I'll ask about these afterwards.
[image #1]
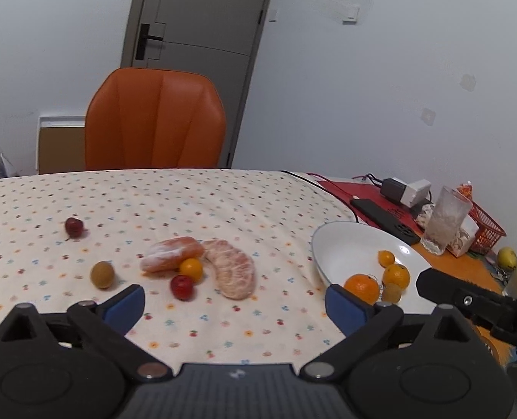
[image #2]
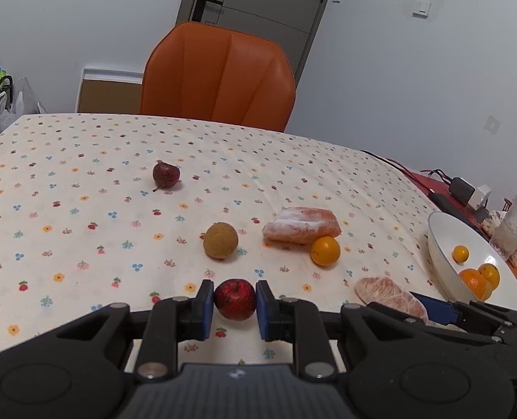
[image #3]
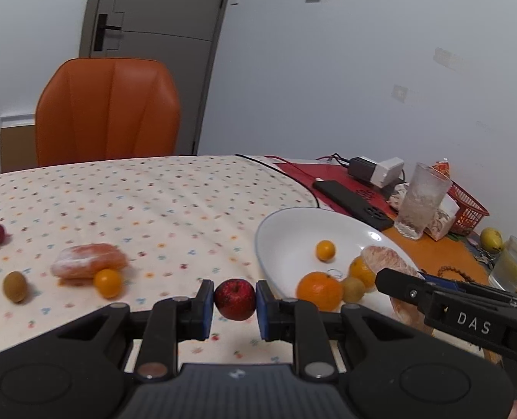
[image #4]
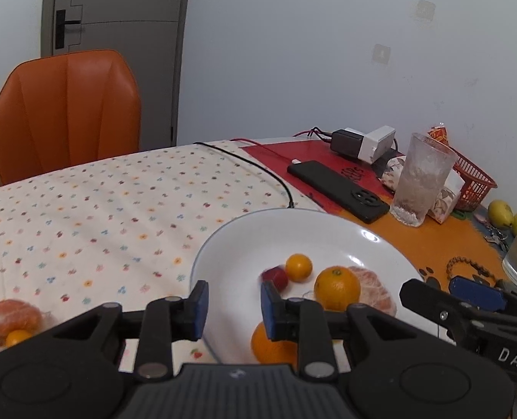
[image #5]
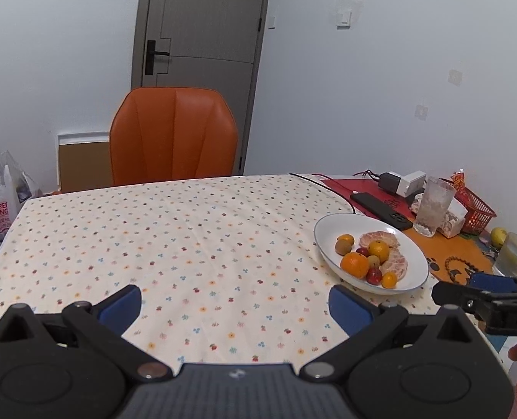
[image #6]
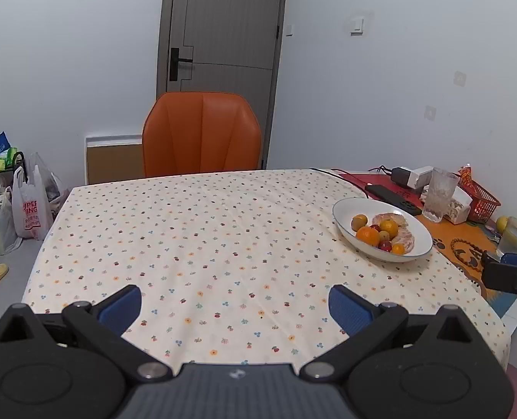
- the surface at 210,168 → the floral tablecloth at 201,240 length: 31 in
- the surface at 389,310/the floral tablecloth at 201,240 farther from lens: the floral tablecloth at 201,240
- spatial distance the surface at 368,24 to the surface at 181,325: 59 in
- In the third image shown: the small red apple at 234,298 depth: 5 in
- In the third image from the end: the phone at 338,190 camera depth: 16 in
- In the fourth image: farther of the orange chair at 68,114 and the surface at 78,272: the orange chair at 68,114
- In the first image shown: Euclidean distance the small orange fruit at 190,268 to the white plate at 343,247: 9 in
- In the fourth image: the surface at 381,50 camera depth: 27 in
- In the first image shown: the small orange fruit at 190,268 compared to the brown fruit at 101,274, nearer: the brown fruit
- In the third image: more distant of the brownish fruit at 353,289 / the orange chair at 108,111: the orange chair
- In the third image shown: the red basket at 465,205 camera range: 20 in
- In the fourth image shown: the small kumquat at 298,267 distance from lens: 10 in
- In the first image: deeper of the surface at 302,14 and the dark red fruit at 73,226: the surface at 302,14
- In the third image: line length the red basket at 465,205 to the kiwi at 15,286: 30 in
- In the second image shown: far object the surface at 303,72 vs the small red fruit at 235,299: the surface at 303,72
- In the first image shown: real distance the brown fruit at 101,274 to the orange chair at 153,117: 32 in
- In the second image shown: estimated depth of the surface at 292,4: 58 in
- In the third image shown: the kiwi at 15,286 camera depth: 7 in
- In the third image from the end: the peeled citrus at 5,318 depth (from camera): 5 in
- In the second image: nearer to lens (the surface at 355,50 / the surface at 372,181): the surface at 372,181
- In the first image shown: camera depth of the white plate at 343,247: 16 in
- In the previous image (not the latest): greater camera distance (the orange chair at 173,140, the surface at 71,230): the orange chair at 173,140
